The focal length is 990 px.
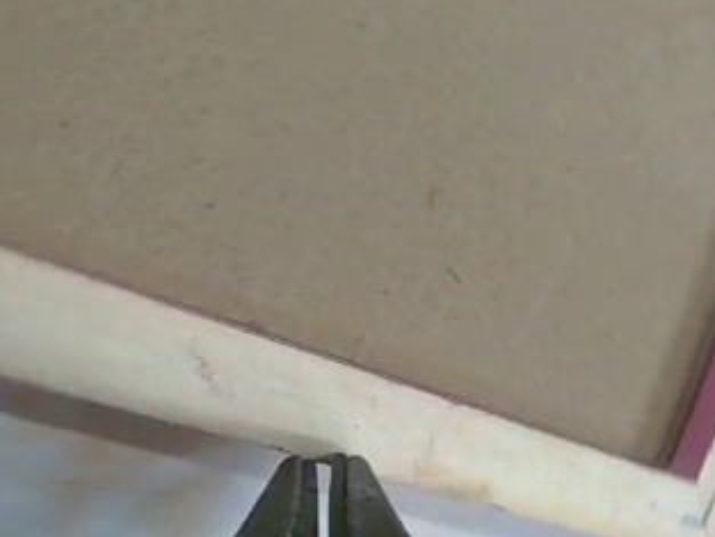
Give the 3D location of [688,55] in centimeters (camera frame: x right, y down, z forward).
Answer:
(6.4, -4.1, 19.6)

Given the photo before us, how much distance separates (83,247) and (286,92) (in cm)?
4.0

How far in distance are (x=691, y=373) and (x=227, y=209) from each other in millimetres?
112

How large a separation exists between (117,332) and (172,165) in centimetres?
2.7

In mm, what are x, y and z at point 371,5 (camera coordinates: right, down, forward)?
(2, -42, 162)

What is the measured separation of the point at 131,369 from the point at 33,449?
0.02m

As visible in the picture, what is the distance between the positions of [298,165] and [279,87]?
1.2 centimetres

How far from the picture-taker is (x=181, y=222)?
0.15 m

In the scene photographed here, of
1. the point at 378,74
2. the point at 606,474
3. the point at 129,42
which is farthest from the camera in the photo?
the point at 606,474

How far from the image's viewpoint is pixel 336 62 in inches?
6.33

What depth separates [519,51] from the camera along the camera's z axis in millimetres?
178

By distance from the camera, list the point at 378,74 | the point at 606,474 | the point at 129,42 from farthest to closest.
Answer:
the point at 606,474 > the point at 378,74 > the point at 129,42

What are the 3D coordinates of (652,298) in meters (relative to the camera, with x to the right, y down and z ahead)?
(0.060, 0.006, 0.202)

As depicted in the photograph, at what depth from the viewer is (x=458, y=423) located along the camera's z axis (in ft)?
0.57

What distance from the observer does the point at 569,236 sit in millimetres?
189

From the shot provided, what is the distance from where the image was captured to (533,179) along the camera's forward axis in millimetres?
183

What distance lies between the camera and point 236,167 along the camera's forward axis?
0.15 meters

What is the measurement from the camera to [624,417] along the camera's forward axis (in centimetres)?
20.4

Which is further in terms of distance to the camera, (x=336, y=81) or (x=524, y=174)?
(x=524, y=174)

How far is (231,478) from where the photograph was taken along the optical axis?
161 millimetres

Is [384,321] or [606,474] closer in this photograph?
[384,321]
